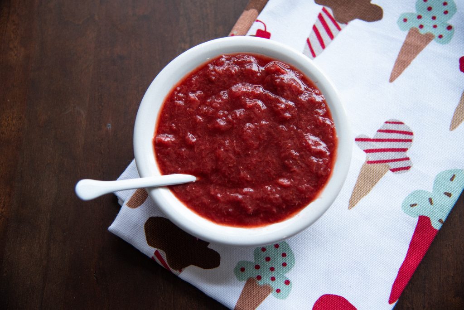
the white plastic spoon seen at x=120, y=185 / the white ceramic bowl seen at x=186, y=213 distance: 4.0 cm.
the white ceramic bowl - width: 12.4 cm.
